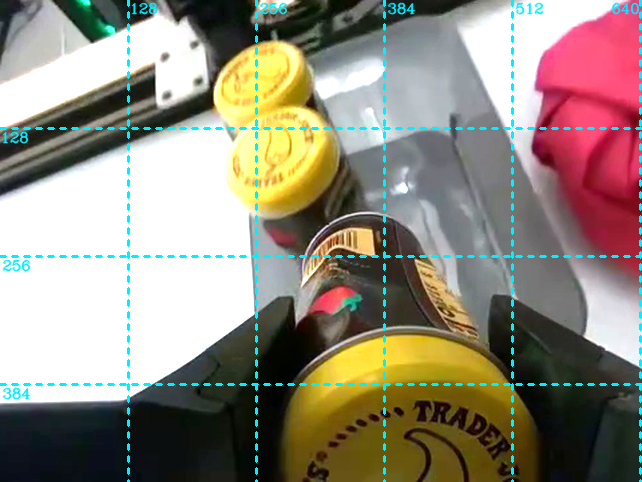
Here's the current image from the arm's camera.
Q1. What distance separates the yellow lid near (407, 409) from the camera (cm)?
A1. 6.6 centimetres

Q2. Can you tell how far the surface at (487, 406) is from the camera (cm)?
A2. 6.6 centimetres

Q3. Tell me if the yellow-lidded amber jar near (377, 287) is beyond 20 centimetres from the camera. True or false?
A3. false

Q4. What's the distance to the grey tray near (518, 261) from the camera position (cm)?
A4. 23.9 centimetres

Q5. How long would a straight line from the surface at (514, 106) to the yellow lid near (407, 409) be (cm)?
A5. 27.9 centimetres

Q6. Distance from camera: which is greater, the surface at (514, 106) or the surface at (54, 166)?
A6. the surface at (54, 166)

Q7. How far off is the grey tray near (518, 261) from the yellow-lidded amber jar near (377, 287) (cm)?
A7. 17.8 centimetres

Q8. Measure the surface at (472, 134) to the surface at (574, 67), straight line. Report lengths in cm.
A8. 8.1 centimetres

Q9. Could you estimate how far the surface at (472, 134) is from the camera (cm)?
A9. 28.8 centimetres

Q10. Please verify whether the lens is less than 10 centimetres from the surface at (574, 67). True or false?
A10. false

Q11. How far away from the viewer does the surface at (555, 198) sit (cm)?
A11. 24.9 centimetres

